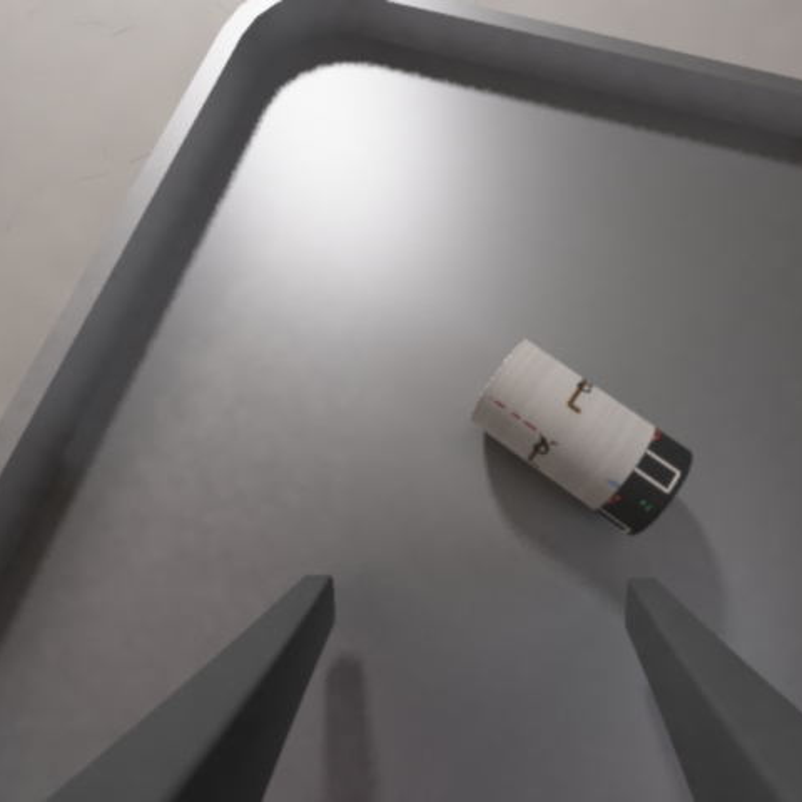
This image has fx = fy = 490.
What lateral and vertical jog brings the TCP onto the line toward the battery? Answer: The horizontal and vertical correction to target the battery is 0.024 metres to the right and 0.038 metres up.
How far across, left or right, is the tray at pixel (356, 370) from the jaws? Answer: The lateral offset of the tray from the gripper fingertips is 0.036 metres to the left.
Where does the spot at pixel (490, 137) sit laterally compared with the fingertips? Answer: Relative to the jaws, the side-to-side position of the spot at pixel (490, 137) is 0.003 metres to the right.
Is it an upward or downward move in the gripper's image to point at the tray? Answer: In image space, the end effector points at the tray after moving up.
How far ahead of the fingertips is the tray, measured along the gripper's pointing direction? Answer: The gripper's remaining advance to be level with the tray is 0.037 metres.
